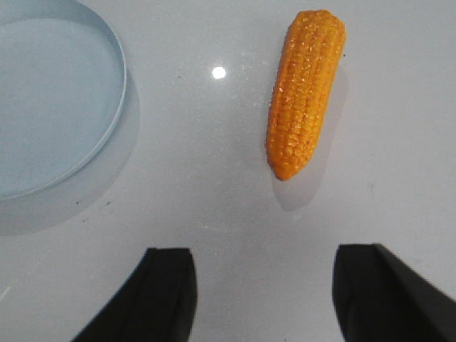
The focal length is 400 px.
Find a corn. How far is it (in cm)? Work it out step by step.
Pixel: (316, 36)
Edge pixels: (277, 177), (323, 9)
Apparent size = √((323 − 277)² + (177 − 9)²) = 174 px
Real size ≈ 13.4 cm
Depth = focal length × real size / apparent size = 400 × 13.4 / 174 = 30.8 cm
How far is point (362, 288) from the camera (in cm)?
9.4
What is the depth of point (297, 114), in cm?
28.1
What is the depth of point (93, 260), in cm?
28.9
